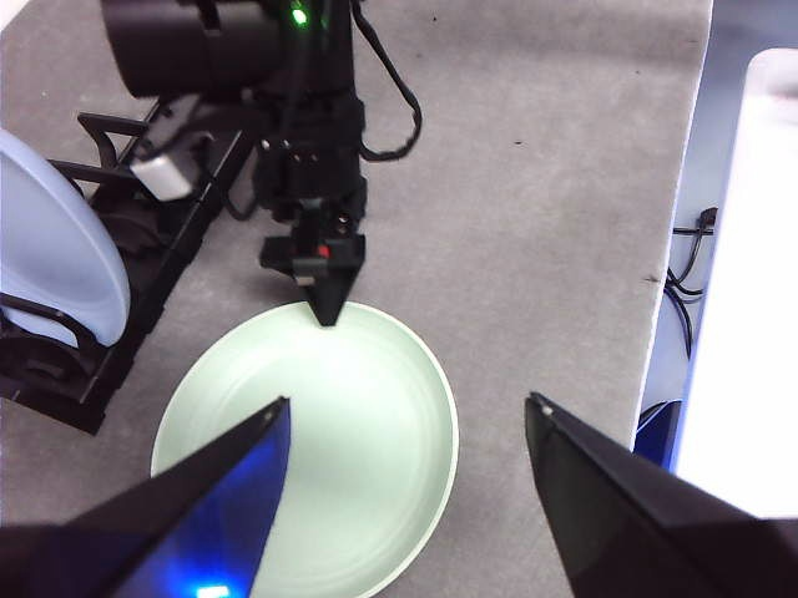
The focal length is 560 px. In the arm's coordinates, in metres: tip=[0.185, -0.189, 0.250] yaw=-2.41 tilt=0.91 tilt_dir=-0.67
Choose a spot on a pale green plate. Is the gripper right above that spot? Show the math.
Pale green plate: pixel (312, 449)
Going straight down, the gripper lands at: (495, 550)
Gap right in the picture ≈ -0.118 m
Gap up in the picture ≈ 0.066 m
Picture right, in the arm's axes = (cos(yaw), sin(yaw)) = (cos(-2.41), sin(-2.41)) = (-0.744, -0.668)
Picture up, in the arm's axes = (-sin(yaw), cos(yaw)) = (0.668, -0.744)
Move = gap right × picture right + gap up × picture up = -0.118 × (-0.744, -0.668) + 0.066 × (0.668, -0.744) = (0.132, 0.030) m
New position = tip + move = (0.185, -0.189) + (0.132, 0.030) = (0.317, -0.159) m
Length of the move = √(0.132² + 0.030²) = 0.135 m
Lined up (within 0.02 m)? 0.135 ≥ 0.02, so no
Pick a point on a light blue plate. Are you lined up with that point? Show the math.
Light blue plate: pixel (50, 249)
Going straight down, the gripper lands at: (495, 550)
Gap right in the picture ≈ -0.291 m
Gap up in the picture ≈ 0.194 m
Picture right, in the arm's axes = (cos(yaw), sin(yaw)) = (cos(-2.41), sin(-2.41)) = (-0.744, -0.668)
Picture up, in the arm's axes = (-sin(yaw), cos(yaw)) = (0.668, -0.744)
Move = gap right × picture right + gap up × picture up = -0.291 × (-0.744, -0.668) + 0.194 × (0.668, -0.744) = (0.346, 0.050) m
New position = tip + move = (0.185, -0.189) + (0.346, 0.050) = (0.531, -0.139) m
Length of the move = √(0.346² + 0.050²) = 0.350 m
Lined up (within 0.02 m)? 0.350 ≥ 0.02, so no
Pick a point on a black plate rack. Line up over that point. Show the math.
Black plate rack: pixel (74, 361)
Going straight down, the gripper lands at: (495, 550)
Gap right in the picture ≈ -0.299 m
Gap up in the picture ≈ 0.134 m
Picture right, in the arm's axes = (cos(yaw), sin(yaw)) = (cos(-2.41), sin(-2.41)) = (-0.744, -0.668)
Picture up, in the arm's axes = (-sin(yaw), cos(yaw)) = (0.668, -0.744)
Move = gap right × picture right + gap up × picture up = -0.299 × (-0.744, -0.668) + 0.134 × (0.668, -0.744) = (0.312, 0.100) m
New position = tip + move = (0.185, -0.189) + (0.312, 0.100) = (0.497, -0.089) m
Length of the move = √(0.312² + 0.100²) = 0.328 m
Lined up before moving (within 0.02 m)? 0.328 ≥ 0.02, so no
